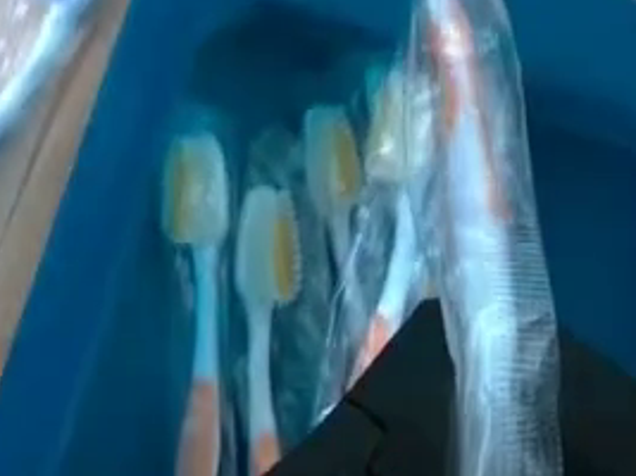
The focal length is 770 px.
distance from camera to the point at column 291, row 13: 8.3 inches
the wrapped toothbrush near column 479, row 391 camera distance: 3.3 inches
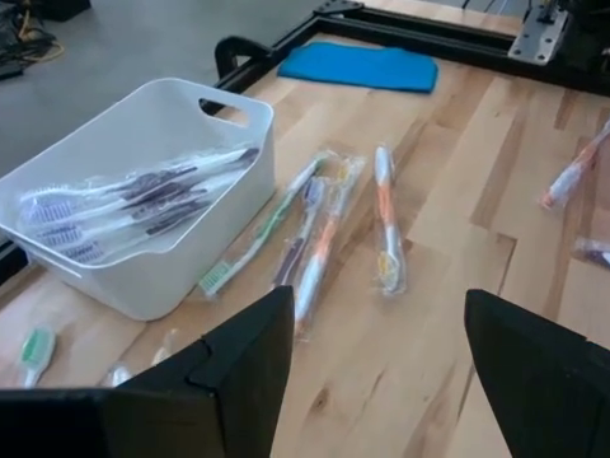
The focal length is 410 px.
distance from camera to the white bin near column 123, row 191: 13.1 inches
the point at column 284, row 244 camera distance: 13.9 inches
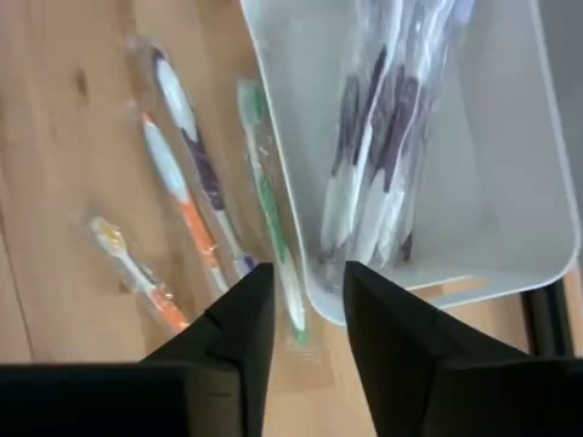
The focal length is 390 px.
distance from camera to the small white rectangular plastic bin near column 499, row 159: 9.5 inches
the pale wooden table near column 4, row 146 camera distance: 10.9 inches
